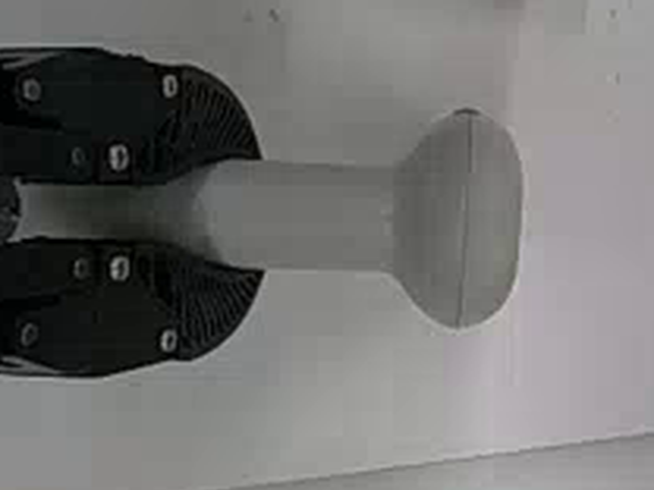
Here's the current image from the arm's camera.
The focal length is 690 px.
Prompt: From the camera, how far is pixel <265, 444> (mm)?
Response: 276 millimeters

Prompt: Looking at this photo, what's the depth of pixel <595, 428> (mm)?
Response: 335 millimeters

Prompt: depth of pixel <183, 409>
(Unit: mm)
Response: 263 millimeters

